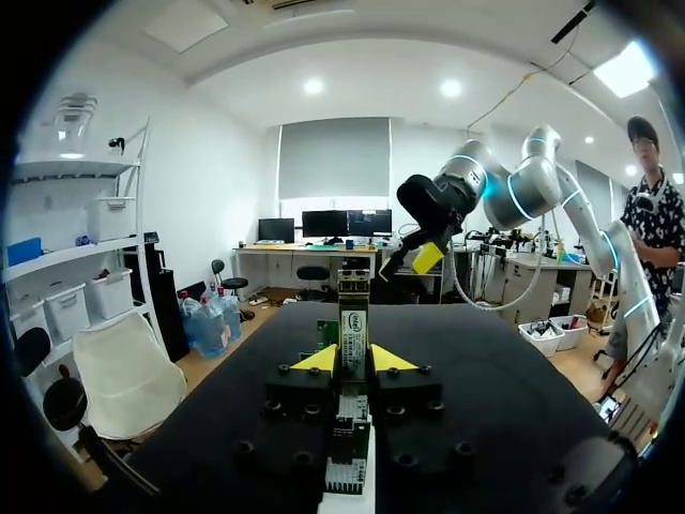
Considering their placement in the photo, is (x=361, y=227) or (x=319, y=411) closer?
(x=319, y=411)

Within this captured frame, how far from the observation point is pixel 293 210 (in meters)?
3.24

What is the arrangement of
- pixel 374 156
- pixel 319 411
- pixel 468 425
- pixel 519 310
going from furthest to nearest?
1. pixel 374 156
2. pixel 519 310
3. pixel 468 425
4. pixel 319 411

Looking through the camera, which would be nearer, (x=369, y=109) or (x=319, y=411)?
(x=319, y=411)

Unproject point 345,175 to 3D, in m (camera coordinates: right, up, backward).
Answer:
(-0.108, 1.193, -2.940)

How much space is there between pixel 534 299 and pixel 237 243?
341.0 centimetres

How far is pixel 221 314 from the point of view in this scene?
1549 mm

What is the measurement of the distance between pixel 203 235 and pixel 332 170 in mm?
1885

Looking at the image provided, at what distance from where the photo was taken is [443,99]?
197.4 centimetres

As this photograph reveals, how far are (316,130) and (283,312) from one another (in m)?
3.06

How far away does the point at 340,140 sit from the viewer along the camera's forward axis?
2.85 meters

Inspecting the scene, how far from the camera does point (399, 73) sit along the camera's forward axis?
1.62m

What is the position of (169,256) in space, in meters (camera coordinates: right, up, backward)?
(-1.745, 0.052, -1.621)

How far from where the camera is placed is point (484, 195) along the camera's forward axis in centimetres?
39.2

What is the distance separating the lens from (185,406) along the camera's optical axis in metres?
0.22

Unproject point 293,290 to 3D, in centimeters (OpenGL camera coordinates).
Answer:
(-89.5, -43.6, -330.9)

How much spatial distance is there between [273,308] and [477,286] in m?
2.51

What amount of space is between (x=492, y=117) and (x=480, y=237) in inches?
68.14

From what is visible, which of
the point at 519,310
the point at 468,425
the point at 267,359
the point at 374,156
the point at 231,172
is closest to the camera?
the point at 468,425

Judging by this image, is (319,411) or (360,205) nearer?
(319,411)

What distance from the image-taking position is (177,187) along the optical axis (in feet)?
5.32

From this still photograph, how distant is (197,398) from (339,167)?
3088 millimetres

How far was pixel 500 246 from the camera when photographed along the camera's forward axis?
185.6cm
